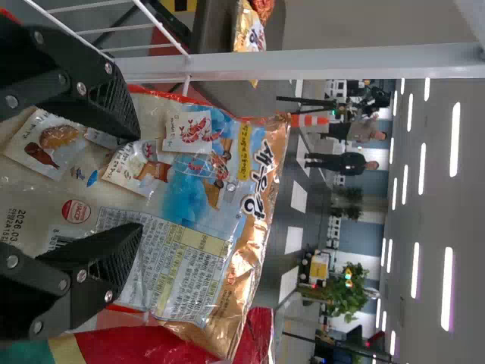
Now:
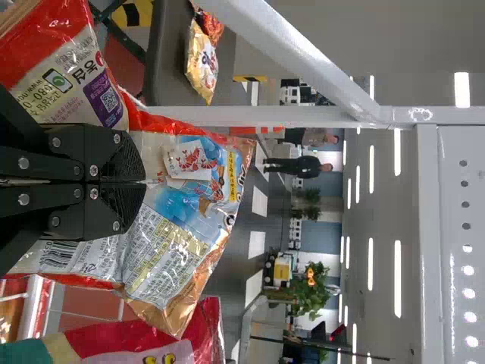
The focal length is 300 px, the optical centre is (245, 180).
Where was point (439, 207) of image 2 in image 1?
out of view
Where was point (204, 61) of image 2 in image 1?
[251, 40]
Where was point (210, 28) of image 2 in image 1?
[259, 5]
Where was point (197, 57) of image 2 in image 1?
[245, 34]
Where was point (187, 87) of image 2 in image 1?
hidden
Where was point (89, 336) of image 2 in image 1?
[104, 340]
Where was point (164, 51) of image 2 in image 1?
[211, 27]
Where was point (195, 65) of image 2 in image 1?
[243, 43]
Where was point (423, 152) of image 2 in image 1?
out of view
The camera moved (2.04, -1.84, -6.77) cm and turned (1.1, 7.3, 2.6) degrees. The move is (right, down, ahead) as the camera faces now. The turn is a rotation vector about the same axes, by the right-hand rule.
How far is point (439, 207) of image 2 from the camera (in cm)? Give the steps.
In image 1: out of view, so can't triangulate
Depth ~ 22.6 cm
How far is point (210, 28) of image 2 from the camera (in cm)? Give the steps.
In image 1: (259, 5)
Lens distortion: small
With the camera's turn undone = (259, 5) rotated by (-1.1, -7.3, -2.6) degrees = (213, 12)
Shift in y = 12 - 28 = -16 px
Pixels from centre = 12 - 180 = -168 px
Depth = (focal length * move down - pixels from centre * move ahead) / shift = (300 * (-1.84) - (-168) * (-6.77)) / (-16) = (-552 - 1137.36) / (-16) = -1689.36 / (-16) = 105.6 cm
